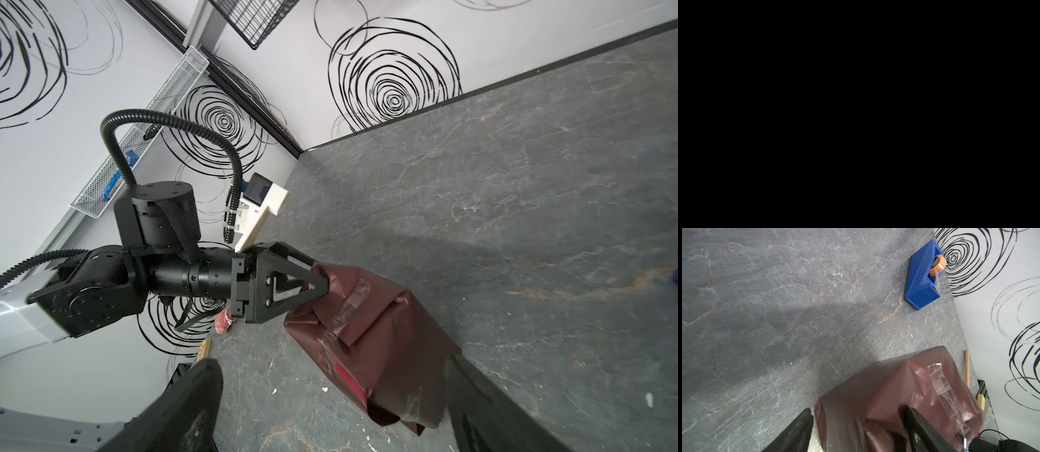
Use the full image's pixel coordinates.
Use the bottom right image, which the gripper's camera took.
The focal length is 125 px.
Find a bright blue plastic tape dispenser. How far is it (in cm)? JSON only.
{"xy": [922, 278], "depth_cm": 30.1}
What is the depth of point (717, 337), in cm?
13.8
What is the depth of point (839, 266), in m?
0.236
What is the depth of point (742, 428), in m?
0.139
